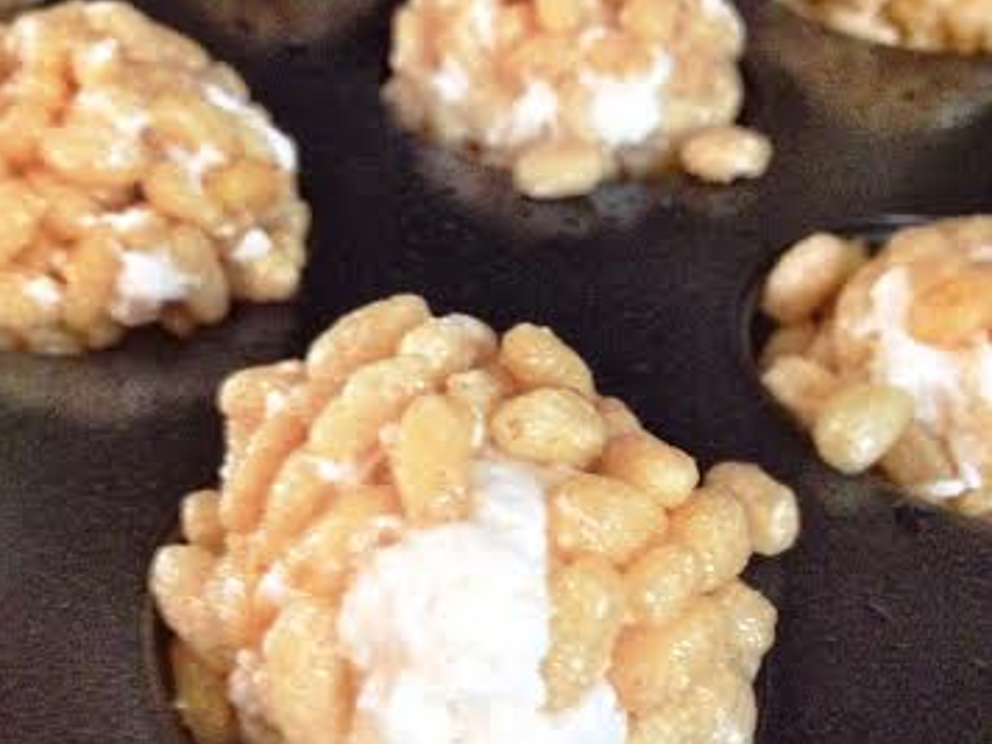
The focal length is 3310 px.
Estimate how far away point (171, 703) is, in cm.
24.8
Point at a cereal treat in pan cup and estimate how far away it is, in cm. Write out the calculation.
Position in the image: (463, 603)
Opposite edges: (202, 491), (753, 731)
Size in pixels = sqrt((753 - 202)^2 + (731 - 491)^2) = 601 px
Actual size: about 4.3 cm
Distance = focal length * actual size / size in pixels = 3310 * 4.3 / 601 = 23.7 cm
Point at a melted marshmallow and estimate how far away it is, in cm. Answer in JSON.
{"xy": [466, 698], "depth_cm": 23.0}
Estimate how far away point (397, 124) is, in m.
0.324
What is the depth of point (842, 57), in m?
0.339
